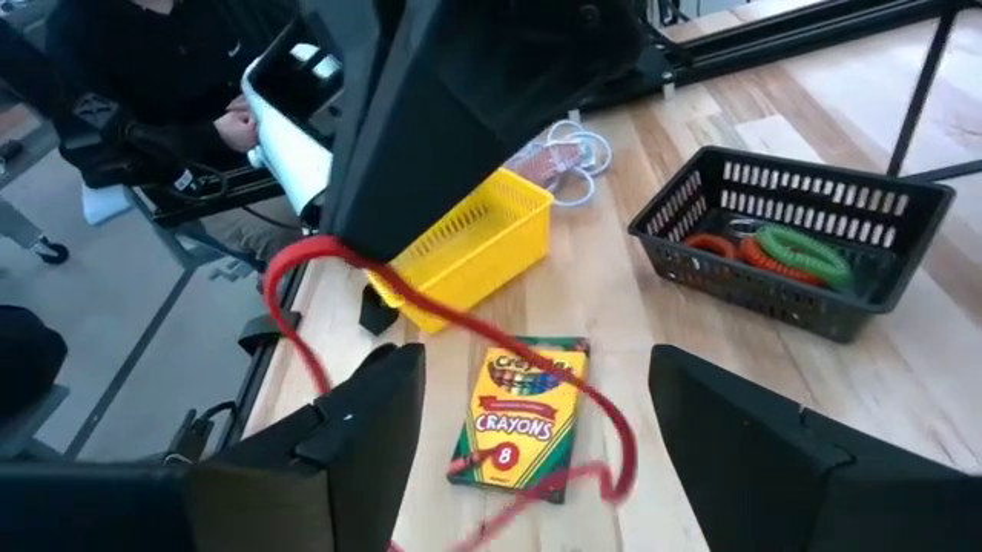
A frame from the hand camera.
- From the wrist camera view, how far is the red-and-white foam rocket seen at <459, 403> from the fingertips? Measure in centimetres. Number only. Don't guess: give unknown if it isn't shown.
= unknown
